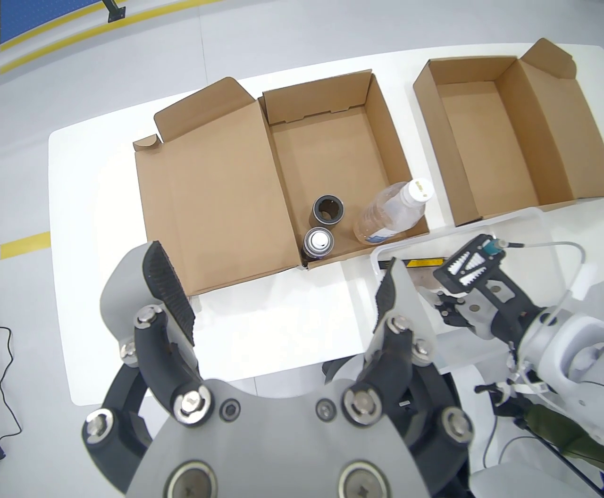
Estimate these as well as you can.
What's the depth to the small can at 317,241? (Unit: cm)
It's roughly 33 cm from the lens.
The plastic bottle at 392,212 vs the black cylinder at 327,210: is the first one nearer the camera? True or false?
True.
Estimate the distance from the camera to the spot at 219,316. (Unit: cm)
Close to 42 cm.
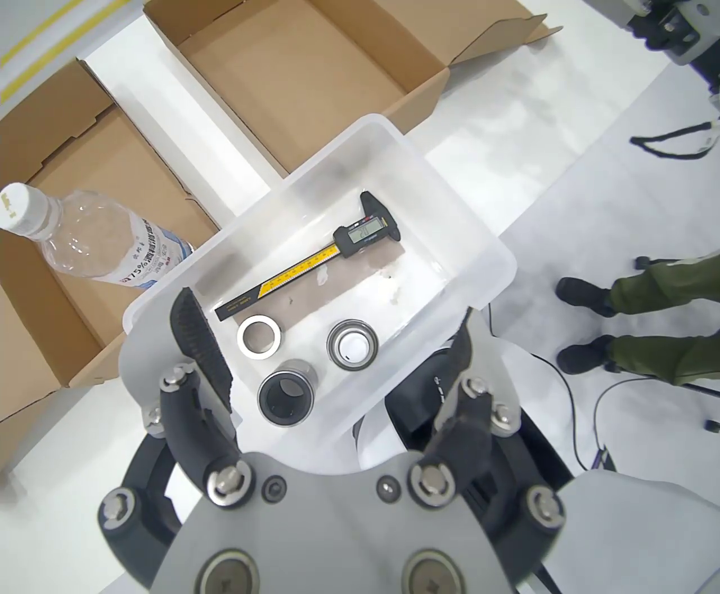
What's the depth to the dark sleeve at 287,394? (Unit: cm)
It's roughly 25 cm from the lens.
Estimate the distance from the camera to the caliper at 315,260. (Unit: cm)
Close to 32 cm.
